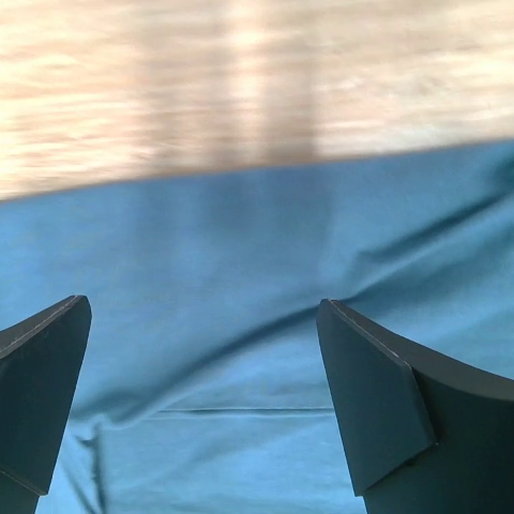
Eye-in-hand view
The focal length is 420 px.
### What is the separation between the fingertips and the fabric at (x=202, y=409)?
11.8 cm.

